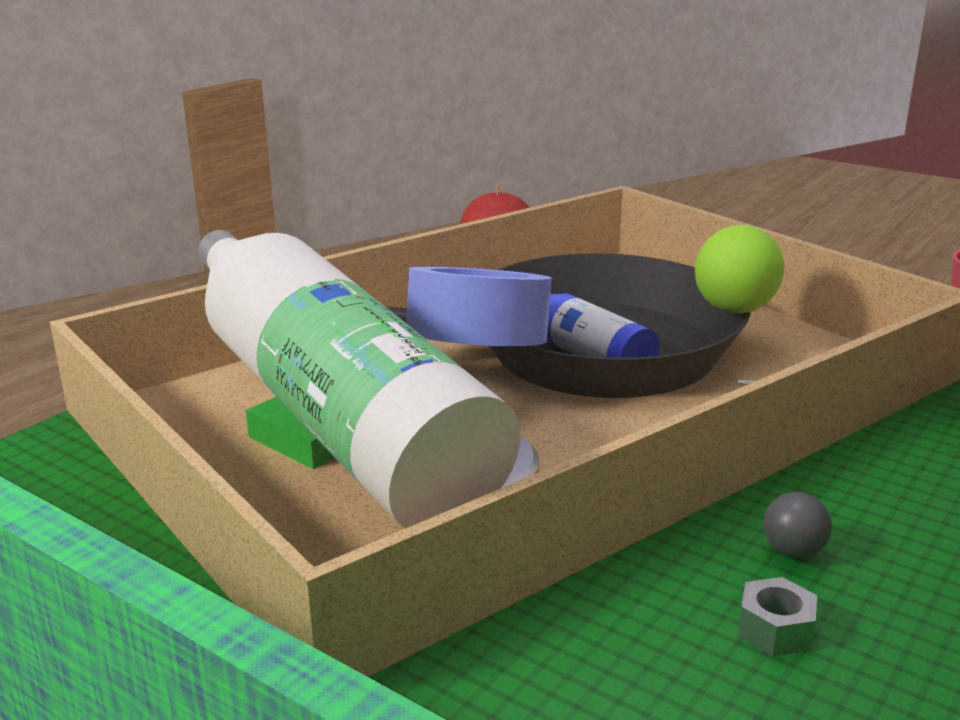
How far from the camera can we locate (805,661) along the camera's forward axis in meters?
0.55

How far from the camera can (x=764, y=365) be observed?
0.87 meters

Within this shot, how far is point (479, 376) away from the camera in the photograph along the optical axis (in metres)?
0.86

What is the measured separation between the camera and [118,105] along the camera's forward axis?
3.45 m

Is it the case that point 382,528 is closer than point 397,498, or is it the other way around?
point 397,498

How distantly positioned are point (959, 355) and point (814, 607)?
37.3 cm

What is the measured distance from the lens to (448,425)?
0.55 metres

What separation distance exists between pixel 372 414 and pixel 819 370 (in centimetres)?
33.2

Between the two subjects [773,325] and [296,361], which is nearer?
[296,361]

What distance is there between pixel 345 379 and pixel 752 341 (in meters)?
0.46

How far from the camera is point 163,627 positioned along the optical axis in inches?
13.33

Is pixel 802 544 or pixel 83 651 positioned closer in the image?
pixel 83 651

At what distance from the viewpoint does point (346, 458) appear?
22.76 inches

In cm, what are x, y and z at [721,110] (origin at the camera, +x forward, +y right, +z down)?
(490.9, 114.0, -117.8)

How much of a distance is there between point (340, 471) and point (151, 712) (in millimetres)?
361

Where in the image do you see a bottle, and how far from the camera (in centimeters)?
(596, 330), 83.9 centimeters

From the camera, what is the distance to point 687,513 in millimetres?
676

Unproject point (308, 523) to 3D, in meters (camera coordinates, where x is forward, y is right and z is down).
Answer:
(0.667, -0.110, 0.105)
